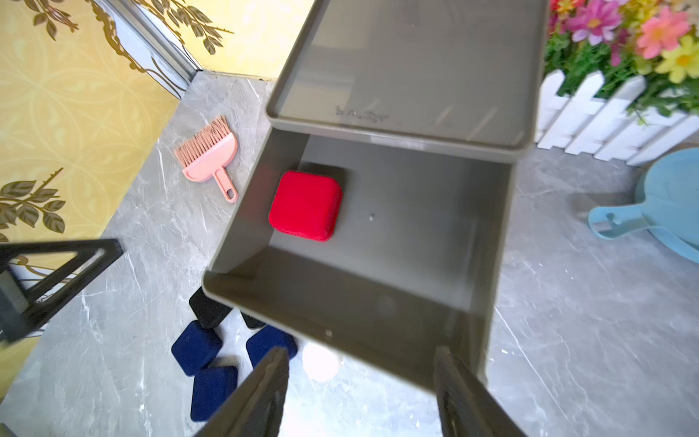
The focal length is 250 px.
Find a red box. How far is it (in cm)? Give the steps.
Position in the image: (304, 211)
Edge pixels: (274, 197), (338, 213)
Apparent size = sqrt((338 - 274)**2 + (213 - 197)**2) = 66 px
Actual size ~ 6.0 cm
Depth = focal length * actual size / apparent size = 250 * 6.0 / 66 = 22.7 cm
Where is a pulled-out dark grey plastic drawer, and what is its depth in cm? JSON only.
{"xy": [389, 292], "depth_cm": 20.6}
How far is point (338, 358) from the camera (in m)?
0.335
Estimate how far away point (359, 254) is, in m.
0.220
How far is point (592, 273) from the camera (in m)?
0.303
